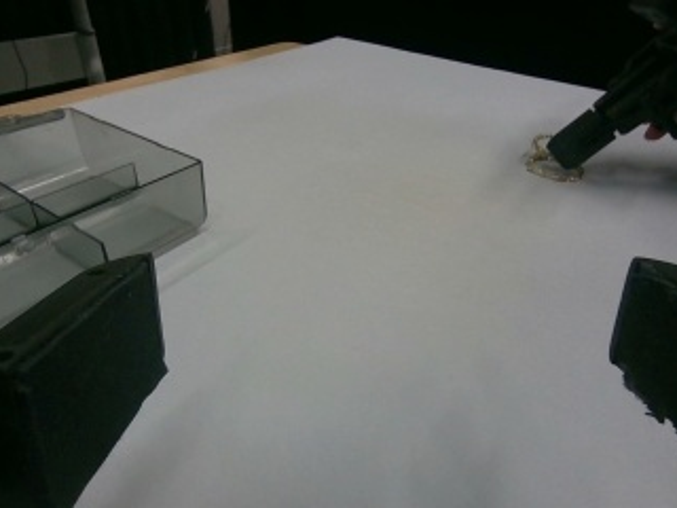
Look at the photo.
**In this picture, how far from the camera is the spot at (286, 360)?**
About 0.194 meters

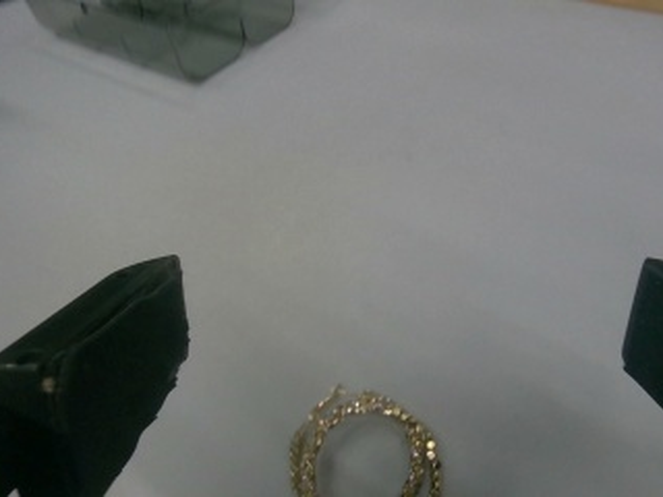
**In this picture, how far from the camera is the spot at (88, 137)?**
About 0.291 meters

